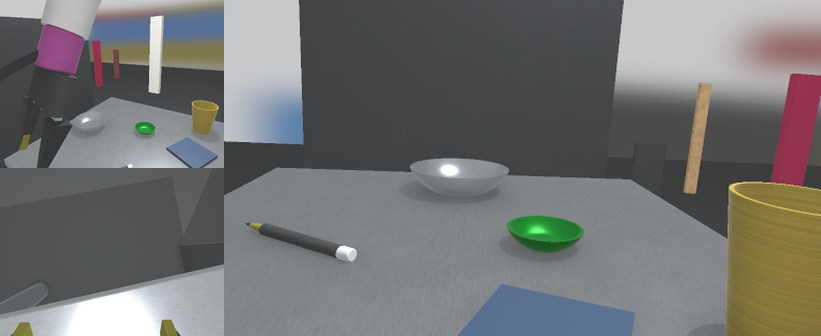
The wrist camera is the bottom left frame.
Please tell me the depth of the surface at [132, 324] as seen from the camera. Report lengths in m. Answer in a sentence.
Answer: That's 0.285m.
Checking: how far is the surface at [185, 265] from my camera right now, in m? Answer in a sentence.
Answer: Its depth is about 0.973m.
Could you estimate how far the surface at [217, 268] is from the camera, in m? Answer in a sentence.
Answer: It's 0.302m away.
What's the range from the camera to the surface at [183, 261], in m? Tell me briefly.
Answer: Around 0.977m.
